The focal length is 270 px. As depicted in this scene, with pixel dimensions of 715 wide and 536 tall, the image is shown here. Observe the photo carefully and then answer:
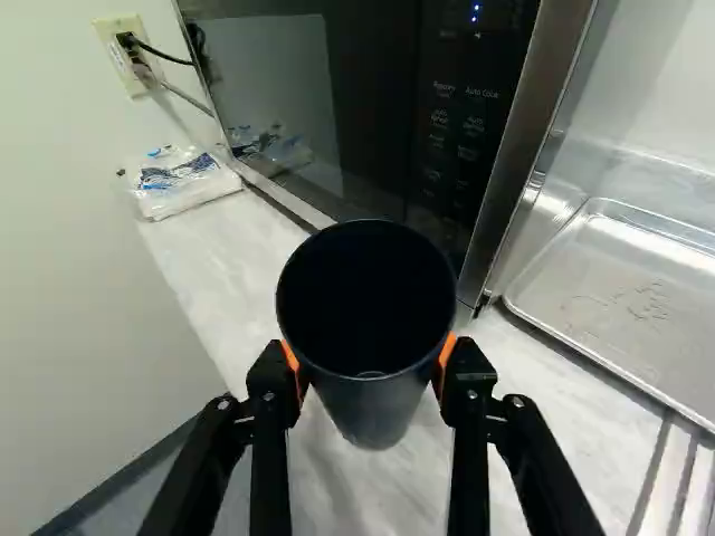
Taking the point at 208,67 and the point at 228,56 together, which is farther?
the point at 208,67

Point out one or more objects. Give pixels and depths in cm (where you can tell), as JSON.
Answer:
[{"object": "tray", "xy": [625, 312], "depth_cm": 28.9}, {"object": "wall outlet", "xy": [121, 54], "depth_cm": 42.6}, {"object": "microwave", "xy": [324, 111], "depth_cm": 24.0}, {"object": "clear plastic packet", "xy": [178, 185]}, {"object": "pale counter", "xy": [223, 257], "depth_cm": 37.4}, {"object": "dark cup", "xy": [369, 386]}]

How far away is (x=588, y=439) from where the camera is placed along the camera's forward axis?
0.670ft

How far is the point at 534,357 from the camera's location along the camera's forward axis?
25.3cm

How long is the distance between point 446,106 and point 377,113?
0.061 m

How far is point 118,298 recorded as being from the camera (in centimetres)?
63.6

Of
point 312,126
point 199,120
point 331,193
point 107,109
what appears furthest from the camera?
point 199,120

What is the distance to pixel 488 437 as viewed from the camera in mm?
109

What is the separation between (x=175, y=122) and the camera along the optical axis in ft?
1.730

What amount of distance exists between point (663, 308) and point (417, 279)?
0.341 m

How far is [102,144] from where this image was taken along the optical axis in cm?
47.6

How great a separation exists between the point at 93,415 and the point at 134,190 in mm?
747

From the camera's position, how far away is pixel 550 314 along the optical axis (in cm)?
29.2

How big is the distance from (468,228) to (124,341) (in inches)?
35.62

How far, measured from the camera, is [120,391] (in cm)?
76.3

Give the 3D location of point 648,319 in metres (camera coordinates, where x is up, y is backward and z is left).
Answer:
(-0.044, -0.279, -0.305)

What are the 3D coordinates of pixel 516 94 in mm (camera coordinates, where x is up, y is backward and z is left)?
(94, -132, -76)

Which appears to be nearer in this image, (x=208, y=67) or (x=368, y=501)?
(x=368, y=501)
